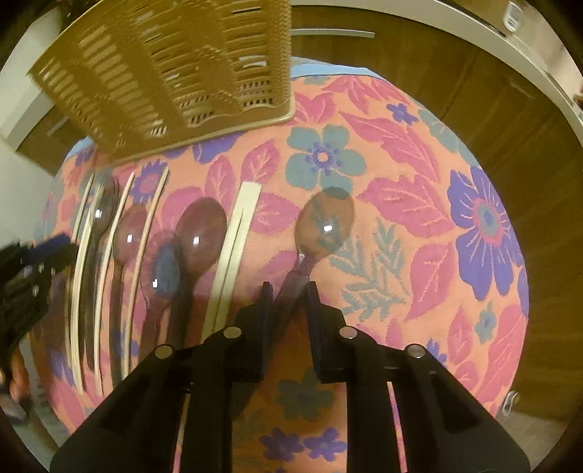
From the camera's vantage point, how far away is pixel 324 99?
0.570ft

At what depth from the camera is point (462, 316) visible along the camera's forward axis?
119mm

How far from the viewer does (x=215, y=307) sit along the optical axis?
0.126 metres

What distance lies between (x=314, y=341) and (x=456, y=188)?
168 millimetres

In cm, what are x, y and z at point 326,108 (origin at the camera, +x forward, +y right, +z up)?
(17.0, 3.1, 11.2)

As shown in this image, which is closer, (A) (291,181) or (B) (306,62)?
(A) (291,181)

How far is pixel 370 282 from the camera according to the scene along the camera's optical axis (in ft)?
0.424

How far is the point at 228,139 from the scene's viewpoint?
163 mm

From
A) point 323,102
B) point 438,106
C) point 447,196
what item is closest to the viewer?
point 447,196

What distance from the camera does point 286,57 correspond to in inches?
4.30

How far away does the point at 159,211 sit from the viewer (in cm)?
14.7

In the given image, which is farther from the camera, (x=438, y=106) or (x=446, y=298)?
(x=438, y=106)

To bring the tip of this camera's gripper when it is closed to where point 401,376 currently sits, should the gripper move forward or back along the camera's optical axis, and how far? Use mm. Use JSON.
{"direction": "back", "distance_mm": 68}

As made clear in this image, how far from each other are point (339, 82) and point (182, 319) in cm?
24.5

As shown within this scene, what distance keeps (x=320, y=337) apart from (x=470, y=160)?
21.3 cm

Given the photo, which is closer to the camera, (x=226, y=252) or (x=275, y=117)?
(x=226, y=252)

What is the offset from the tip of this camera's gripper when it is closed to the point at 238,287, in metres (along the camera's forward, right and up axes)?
(0.001, -0.033, 0.006)

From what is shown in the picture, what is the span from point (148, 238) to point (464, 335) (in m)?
0.243

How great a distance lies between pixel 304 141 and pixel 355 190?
54 mm

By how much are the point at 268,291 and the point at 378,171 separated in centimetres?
11.4

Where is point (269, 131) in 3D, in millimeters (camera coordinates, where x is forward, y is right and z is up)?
(164, -17, 84)

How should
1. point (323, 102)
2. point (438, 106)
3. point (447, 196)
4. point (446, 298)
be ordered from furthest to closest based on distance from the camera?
1. point (438, 106)
2. point (323, 102)
3. point (447, 196)
4. point (446, 298)

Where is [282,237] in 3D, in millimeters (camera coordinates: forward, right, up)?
(139, -5, 0)

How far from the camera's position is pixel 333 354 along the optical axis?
0.229 ft

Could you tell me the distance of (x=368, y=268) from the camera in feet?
0.432

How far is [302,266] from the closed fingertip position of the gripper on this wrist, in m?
0.020

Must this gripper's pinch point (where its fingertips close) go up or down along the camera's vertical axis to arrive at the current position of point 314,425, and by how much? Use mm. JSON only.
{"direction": "down", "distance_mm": 83}
